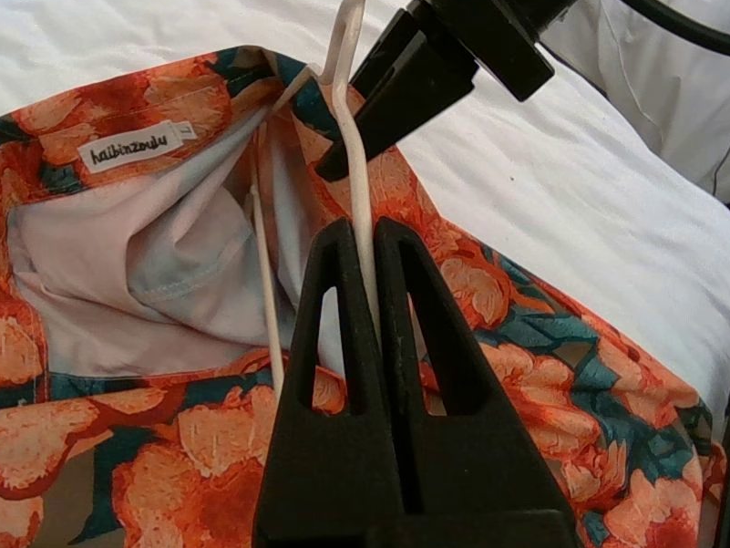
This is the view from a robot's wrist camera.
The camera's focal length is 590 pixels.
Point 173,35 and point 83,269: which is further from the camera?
point 173,35
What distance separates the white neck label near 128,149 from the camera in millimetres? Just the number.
268
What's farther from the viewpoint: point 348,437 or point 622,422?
point 622,422
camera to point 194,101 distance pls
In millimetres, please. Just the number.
261
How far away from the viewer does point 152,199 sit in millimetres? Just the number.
268
